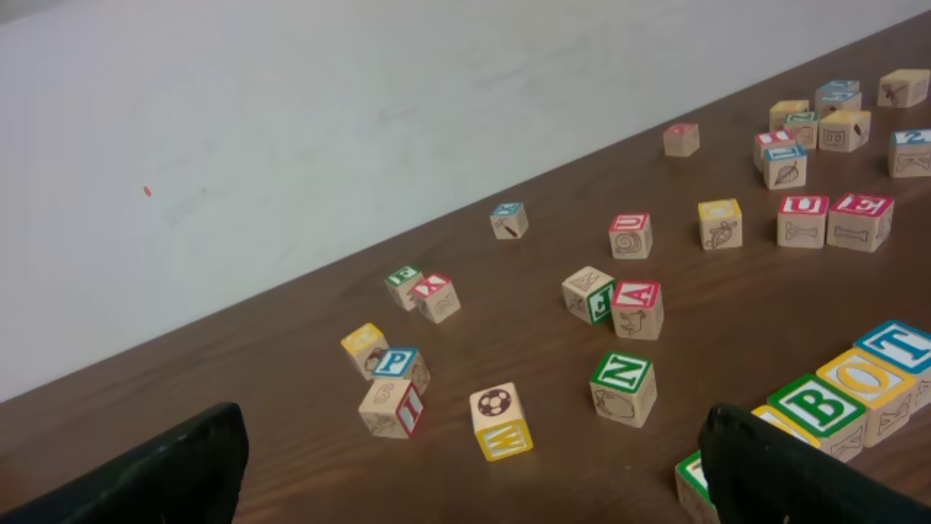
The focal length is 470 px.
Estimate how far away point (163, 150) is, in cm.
51.6
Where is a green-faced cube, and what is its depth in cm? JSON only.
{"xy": [809, 401], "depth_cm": 22.8}
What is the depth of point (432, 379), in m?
0.370
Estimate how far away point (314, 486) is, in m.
0.315
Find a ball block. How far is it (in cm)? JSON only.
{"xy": [586, 286], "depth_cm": 35.9}
